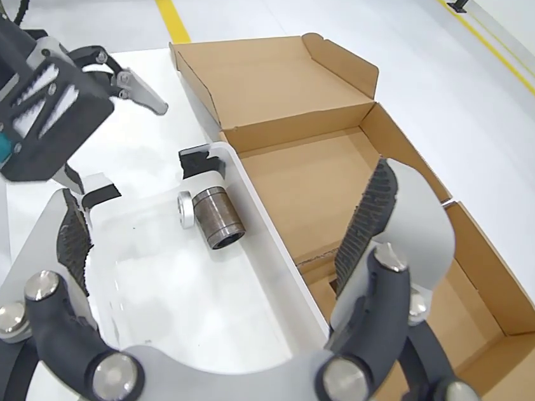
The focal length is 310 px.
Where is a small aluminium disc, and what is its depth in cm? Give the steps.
Location: (186, 210)
Edges: (184, 190), (187, 228)
Apparent span = sqrt((187 - 184)**2 + (228 - 190)**2) = 38 px
Physical span ~ 4.9 cm
Distance from the camera = focal length * physical span / apparent span = 310 * 4.9 / 38 = 40.0 cm
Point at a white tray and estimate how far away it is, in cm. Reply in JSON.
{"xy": [279, 274], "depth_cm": 35.7}
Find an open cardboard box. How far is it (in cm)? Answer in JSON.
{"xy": [325, 167], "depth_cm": 53.1}
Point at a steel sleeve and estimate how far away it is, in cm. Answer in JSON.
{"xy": [220, 220], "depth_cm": 39.1}
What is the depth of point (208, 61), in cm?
60.2
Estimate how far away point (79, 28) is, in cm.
153.2
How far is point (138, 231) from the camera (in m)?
0.42
